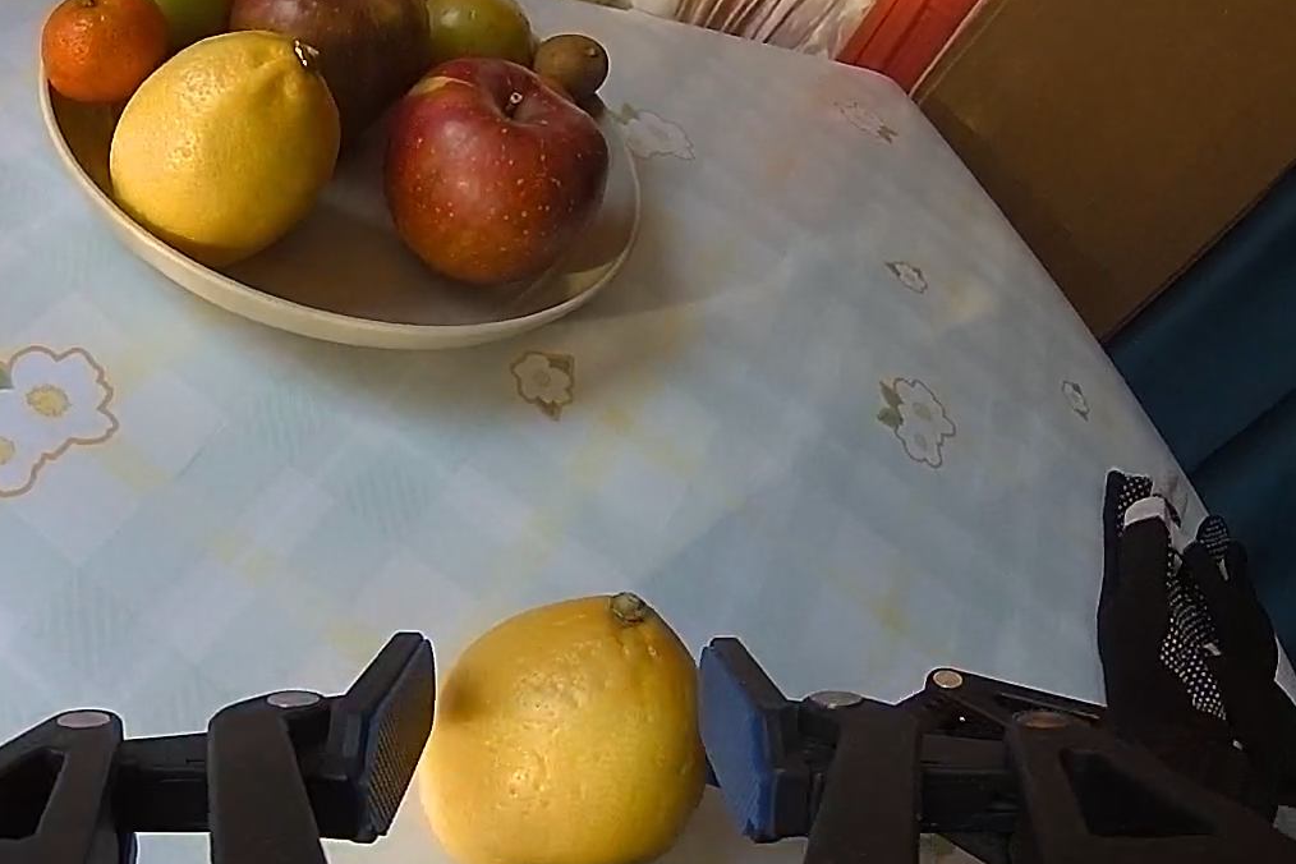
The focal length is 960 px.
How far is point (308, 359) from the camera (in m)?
0.245
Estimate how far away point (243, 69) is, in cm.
20.0
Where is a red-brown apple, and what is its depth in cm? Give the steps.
Location: (493, 168)
Endpoints: (402, 97), (567, 243)
Span in pixels = sqrt((567 - 402)**2 + (243 - 97)**2) = 220 px
True span ~ 6.0 cm
Depth = focal length * true span / span in pixels = 960 * 6.0 / 220 = 26.2 cm
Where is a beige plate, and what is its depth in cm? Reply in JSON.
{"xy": [338, 277], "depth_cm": 25.7}
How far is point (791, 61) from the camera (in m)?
0.528
